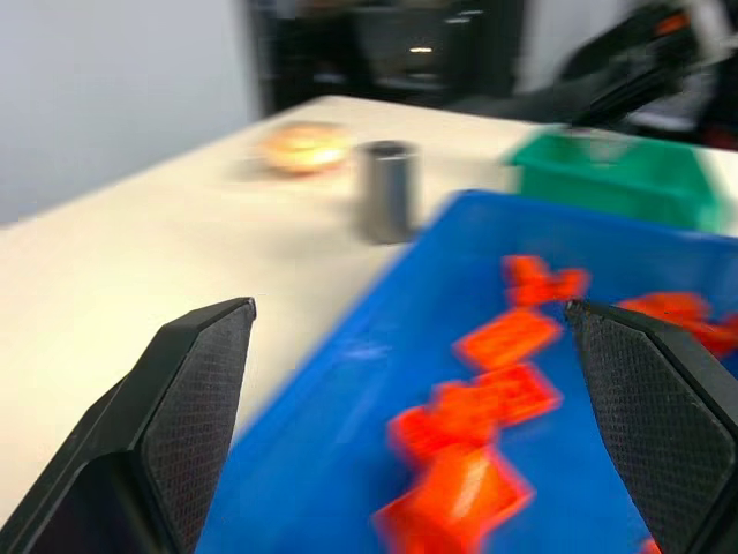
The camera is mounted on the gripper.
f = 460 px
**Work out how far pixel (221, 67) is from the camera's viewpoint. I need it in inches.**
33.7

**Work out how far pixel (565, 266) is from the camera's viewpoint. I need it in inches.**
13.6

**Work out how far pixel (684, 289) is from the camera's viewpoint. I need it in inches.**
12.4

**Work out how far pixel (688, 434) is from the camera's viewpoint. I need it in inches.**
2.5

**Work out how far pixel (700, 164) is from the camera's viewpoint. I need it in inches.**
15.0

**Work out how far pixel (616, 90) is from the camera's viewpoint. I need it in inches.**
14.4

**What is the true 3D distance from pixel (684, 289) to pixel (616, 90) (inches)?**
6.7

**Using depth, how far is pixel (360, 244) from pixel (700, 164) (inches)?**
11.8

